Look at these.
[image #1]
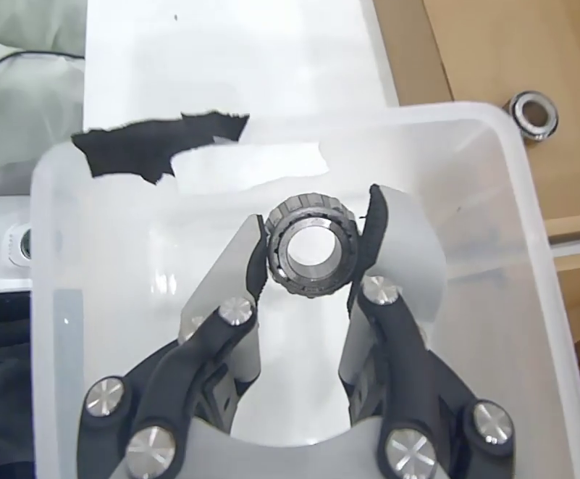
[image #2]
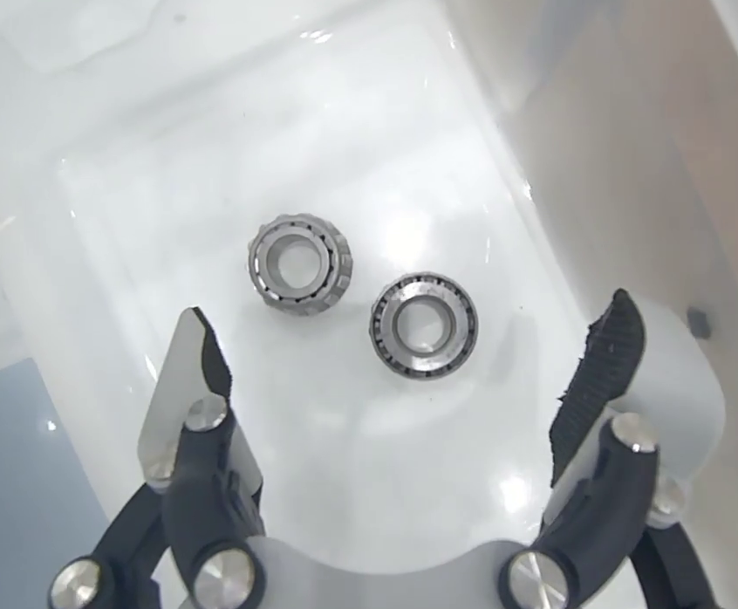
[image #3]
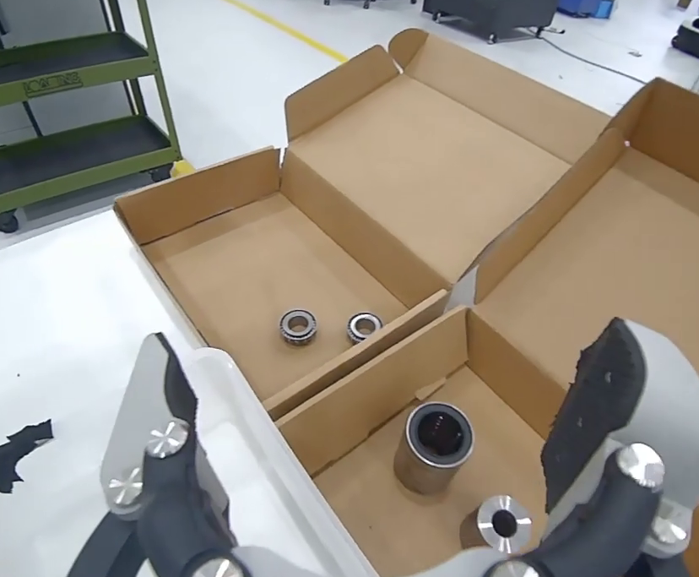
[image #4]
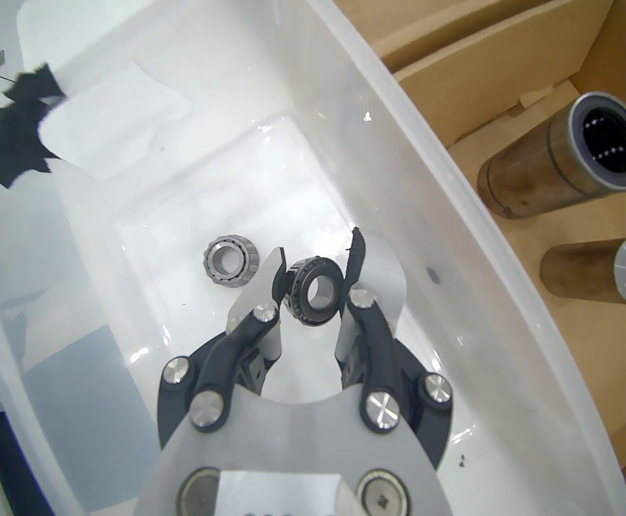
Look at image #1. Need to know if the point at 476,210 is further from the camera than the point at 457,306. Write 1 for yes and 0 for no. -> 0
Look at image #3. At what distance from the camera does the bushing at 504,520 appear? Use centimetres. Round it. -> 26
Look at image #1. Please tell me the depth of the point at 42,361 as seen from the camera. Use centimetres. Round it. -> 12
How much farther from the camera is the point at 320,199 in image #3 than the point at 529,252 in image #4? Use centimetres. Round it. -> 36
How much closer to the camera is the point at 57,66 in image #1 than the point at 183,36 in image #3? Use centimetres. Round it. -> 198
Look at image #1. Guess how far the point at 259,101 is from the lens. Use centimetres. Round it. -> 24
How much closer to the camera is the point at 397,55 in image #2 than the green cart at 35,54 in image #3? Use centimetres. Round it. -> 111
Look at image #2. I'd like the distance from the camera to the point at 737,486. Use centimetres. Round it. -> 11
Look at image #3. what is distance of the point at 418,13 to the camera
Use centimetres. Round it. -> 284
